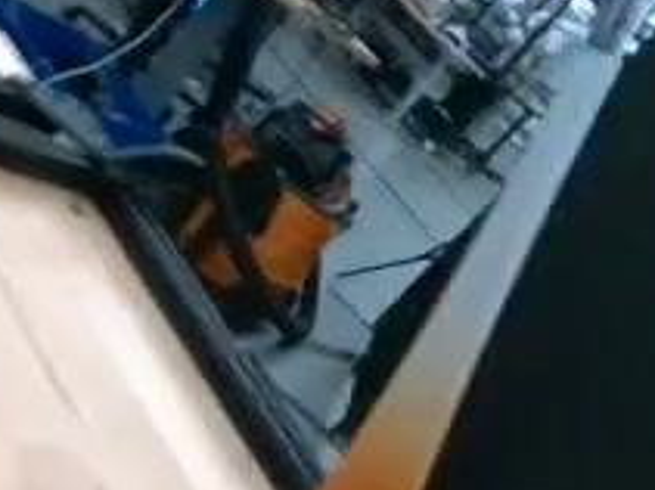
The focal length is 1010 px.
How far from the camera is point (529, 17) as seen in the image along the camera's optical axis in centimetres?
501.6

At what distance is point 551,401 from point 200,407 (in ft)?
6.360

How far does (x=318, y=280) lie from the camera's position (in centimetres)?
321.1

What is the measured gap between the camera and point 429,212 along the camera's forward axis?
4505mm

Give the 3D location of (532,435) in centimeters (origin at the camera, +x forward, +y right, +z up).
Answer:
(233.3, 47.9, -45.0)

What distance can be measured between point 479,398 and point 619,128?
2.493 ft

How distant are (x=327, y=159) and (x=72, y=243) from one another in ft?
7.240

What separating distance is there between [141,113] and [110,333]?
259.1 cm

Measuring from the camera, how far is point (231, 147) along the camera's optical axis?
2805mm

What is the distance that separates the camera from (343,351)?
335.2 centimetres

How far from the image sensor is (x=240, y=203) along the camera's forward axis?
276.1cm

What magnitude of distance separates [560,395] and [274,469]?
1.916 m

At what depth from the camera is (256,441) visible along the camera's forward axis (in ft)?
1.707

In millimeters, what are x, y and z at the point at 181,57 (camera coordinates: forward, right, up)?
(3193, -453, 570)

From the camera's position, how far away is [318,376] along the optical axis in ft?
10.020

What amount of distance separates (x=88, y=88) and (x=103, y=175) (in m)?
2.382

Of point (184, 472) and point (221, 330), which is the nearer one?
point (184, 472)

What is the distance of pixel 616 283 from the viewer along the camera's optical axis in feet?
7.738

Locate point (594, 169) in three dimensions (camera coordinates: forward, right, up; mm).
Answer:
(2574, 666, 183)
